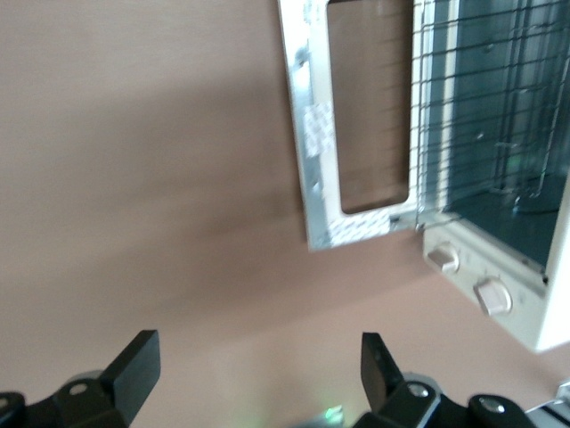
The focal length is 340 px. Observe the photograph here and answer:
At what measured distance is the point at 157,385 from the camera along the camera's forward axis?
474mm

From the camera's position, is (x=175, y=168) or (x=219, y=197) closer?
(x=175, y=168)

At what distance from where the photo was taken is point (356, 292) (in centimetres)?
50.3

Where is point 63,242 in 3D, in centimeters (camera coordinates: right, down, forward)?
(-24.1, 3.0, 36.4)

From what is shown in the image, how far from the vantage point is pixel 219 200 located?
1.285 ft

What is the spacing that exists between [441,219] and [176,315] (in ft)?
1.161

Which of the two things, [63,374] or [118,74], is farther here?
[63,374]

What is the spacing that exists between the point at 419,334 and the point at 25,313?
1.836 feet

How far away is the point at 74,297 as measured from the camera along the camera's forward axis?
391 mm

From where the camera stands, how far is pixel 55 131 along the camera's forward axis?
0.321 meters

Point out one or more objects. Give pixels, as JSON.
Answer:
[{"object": "wire rack", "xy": [490, 107]}]

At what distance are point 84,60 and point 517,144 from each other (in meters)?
0.482

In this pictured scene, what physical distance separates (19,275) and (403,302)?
0.503m

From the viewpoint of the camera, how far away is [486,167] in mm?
422

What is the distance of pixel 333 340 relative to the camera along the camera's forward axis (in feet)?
1.731

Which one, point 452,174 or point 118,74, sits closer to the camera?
point 118,74

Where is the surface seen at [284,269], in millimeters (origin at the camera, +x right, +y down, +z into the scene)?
(-6, 73, 453)

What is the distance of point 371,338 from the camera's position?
0.128 meters
